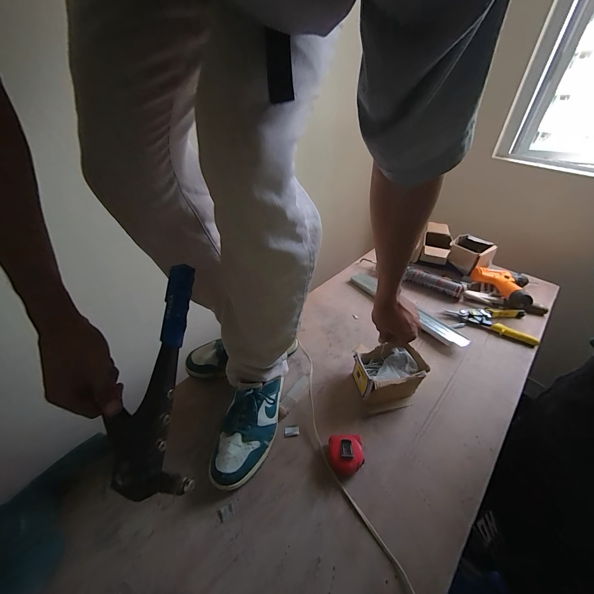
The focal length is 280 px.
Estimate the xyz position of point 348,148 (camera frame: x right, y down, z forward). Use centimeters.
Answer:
(23.3, -66.9, 126.7)

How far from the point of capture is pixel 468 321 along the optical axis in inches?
33.04

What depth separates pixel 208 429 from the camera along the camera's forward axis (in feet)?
1.937

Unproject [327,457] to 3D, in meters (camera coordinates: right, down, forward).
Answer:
(0.059, 0.309, 0.542)

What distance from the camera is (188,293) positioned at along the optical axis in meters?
0.337

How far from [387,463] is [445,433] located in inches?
5.84

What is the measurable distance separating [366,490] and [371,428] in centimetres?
11.2

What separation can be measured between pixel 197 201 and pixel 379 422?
1.822ft

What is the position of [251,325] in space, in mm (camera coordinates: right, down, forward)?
(-73, 45, 448)

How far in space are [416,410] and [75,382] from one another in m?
0.623

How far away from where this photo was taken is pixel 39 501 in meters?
0.460

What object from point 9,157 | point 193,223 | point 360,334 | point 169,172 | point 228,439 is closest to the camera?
point 9,157

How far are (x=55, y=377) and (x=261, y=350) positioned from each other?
26.2cm

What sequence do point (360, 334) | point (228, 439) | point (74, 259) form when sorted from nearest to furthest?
point (74, 259), point (228, 439), point (360, 334)

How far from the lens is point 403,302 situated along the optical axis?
20.18 inches

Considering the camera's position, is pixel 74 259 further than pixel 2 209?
Yes

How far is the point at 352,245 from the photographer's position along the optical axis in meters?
1.342

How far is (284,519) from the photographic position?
476 mm

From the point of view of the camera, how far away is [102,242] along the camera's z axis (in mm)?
401

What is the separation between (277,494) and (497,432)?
0.462m

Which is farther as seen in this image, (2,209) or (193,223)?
(193,223)

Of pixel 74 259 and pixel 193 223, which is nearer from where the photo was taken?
pixel 74 259

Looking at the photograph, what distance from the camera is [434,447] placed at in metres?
0.565
